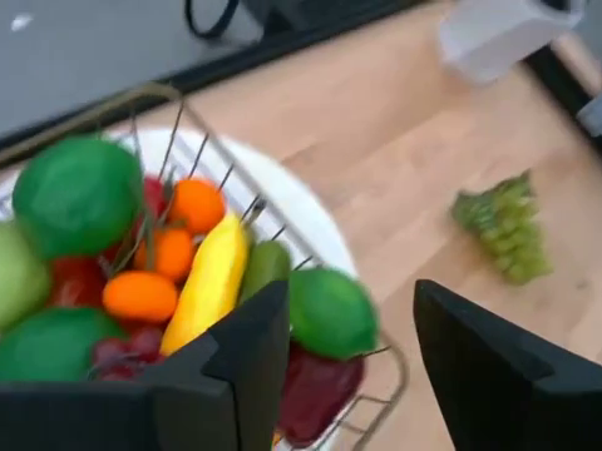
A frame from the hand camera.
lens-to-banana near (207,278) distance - 26.3 cm
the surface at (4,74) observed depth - 123.4 cm
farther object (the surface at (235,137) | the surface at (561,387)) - the surface at (235,137)
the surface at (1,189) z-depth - 35.1 cm
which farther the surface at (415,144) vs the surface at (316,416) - the surface at (415,144)
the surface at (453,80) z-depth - 58.9 cm
